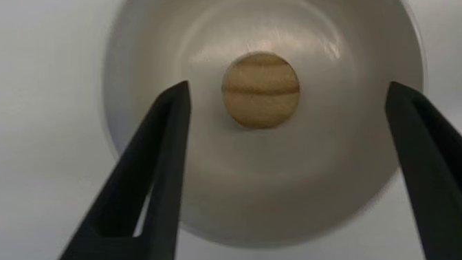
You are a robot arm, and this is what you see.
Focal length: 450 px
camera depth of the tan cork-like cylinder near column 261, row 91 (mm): 204
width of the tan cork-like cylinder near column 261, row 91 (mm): 36
